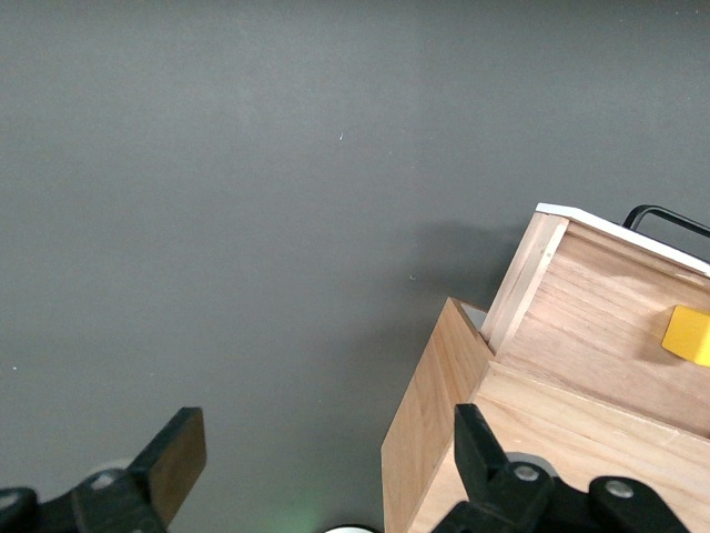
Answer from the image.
Work out whether the point at (x=395, y=94) or the point at (x=185, y=404) is the more distant one. Tell me briefly.
=> The point at (x=185, y=404) is the more distant one.
Where along the depth axis is the point at (x=99, y=509), counting from the camera? Tell me briefly.
=> About 96 millimeters from the camera.
Estimate the camera's range to the point at (x=27, y=502). Tell me briefly.
=> Maybe 99 millimeters.
Of the point at (x=525, y=399) and the point at (x=216, y=138), which has the smaller depth? Tell me briefly.
=> The point at (x=525, y=399), by the look of it.
What distance separates the point at (x=303, y=17) from the camera? Tell me briefly.
=> 506 millimeters from the camera.
